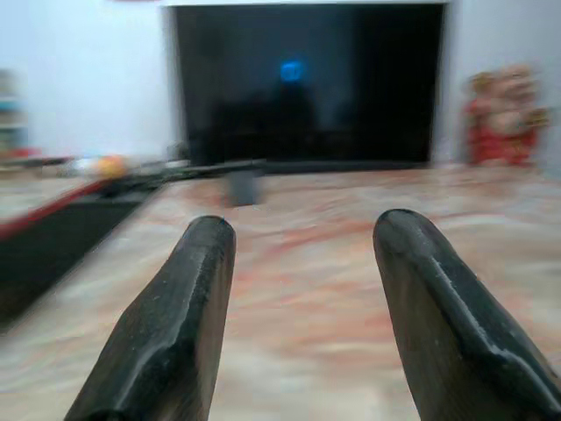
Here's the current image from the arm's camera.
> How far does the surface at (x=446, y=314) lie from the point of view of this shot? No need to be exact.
63 mm
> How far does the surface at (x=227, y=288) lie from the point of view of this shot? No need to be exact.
93 mm
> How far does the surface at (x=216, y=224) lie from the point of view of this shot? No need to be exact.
99 mm
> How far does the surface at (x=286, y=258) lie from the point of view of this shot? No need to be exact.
435 mm
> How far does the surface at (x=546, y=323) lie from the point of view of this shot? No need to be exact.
296 mm
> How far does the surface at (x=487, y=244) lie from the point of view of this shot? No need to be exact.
444 mm
